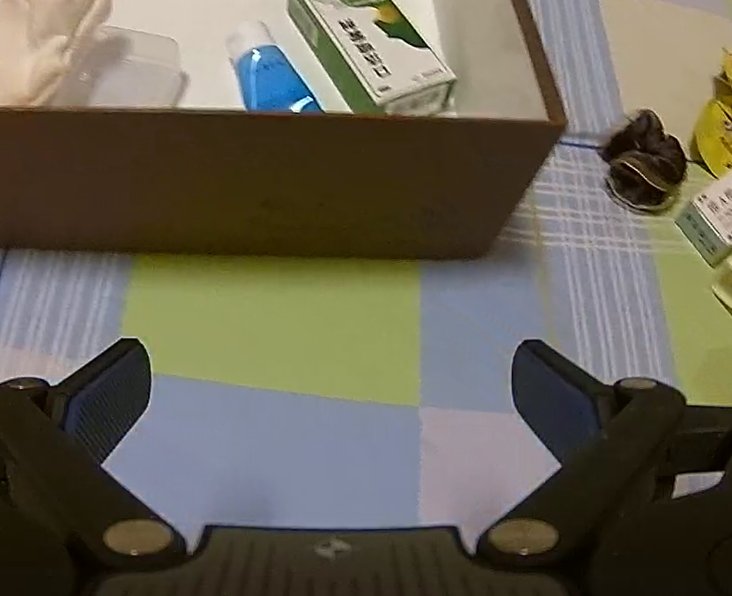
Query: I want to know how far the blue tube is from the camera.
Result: Looking through the camera, the blue tube is about 35.4 cm away.
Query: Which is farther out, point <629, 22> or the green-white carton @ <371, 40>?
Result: Of point <629, 22> and the green-white carton @ <371, 40>, the camera is farther from point <629, 22>.
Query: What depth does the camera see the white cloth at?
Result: From the viewpoint of this photo, the white cloth is 31.0 cm away.
